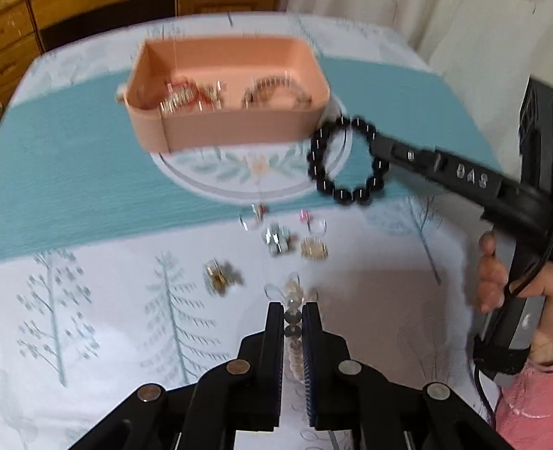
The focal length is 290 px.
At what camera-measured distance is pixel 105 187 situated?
0.698ft

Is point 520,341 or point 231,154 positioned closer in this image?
point 520,341

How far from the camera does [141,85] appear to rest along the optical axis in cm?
22.6

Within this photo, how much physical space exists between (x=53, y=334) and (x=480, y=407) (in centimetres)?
36.8

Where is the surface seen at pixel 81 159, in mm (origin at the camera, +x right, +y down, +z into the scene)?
(-185, -64, 221)

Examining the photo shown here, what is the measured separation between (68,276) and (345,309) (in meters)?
0.21

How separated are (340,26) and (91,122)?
16.20 inches

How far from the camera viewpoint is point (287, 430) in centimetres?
15.7

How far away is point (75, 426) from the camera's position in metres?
0.13

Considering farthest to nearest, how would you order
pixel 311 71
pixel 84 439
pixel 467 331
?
pixel 311 71
pixel 467 331
pixel 84 439

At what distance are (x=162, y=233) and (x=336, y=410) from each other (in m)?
0.18

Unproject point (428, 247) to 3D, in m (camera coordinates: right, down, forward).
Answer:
(0.137, 0.019, 0.233)

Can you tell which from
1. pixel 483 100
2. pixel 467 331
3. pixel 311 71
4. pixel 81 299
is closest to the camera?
pixel 81 299

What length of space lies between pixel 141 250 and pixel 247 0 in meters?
0.95

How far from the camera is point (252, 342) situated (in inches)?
3.68

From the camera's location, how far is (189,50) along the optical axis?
0.26 metres

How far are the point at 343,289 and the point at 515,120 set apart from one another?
0.36 m

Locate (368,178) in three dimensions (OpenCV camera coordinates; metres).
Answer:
(0.085, -0.044, 0.254)

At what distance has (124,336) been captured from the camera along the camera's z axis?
169 millimetres

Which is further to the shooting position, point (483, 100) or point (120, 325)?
point (483, 100)

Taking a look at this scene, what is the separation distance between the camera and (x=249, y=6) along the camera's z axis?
76.9 cm

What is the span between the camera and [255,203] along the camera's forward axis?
22.6 centimetres

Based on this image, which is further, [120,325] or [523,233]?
[120,325]
